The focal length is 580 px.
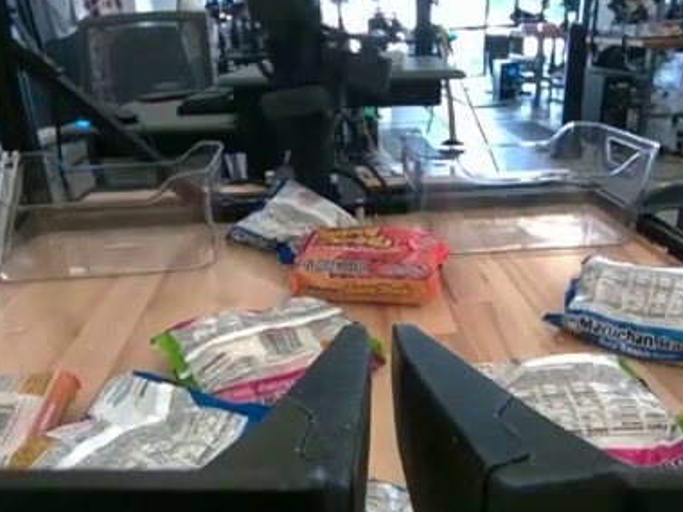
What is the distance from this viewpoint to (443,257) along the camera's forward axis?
1.825ft

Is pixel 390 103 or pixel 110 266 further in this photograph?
pixel 390 103

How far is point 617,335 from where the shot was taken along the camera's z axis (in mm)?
437

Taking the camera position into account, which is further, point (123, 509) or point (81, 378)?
point (81, 378)

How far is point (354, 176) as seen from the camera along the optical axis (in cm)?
77.5

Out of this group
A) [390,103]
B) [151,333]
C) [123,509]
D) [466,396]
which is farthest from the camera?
[390,103]

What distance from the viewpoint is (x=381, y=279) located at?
51.5cm

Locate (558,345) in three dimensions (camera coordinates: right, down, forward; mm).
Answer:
(166, 69, 452)

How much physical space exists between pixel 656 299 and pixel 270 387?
0.288 metres

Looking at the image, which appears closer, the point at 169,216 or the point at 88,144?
the point at 169,216

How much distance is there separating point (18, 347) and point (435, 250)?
37.0cm

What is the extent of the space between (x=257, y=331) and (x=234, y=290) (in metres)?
0.159

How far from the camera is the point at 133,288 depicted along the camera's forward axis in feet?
1.883

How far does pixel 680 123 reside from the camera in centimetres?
465.3

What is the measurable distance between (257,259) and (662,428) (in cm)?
42.4

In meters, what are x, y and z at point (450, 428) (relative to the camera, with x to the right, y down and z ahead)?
(0.014, 0.022, 0.076)

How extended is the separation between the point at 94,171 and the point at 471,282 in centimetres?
47.3

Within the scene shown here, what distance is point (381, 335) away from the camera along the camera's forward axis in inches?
18.78

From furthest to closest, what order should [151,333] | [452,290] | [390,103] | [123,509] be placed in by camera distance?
1. [390,103]
2. [452,290]
3. [151,333]
4. [123,509]

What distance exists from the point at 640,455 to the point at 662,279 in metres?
0.185

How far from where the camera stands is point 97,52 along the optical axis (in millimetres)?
2035

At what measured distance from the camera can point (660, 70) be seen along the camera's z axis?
4.741 metres

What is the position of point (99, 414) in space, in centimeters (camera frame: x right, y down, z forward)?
(-13.5, 8.8, 32.2)
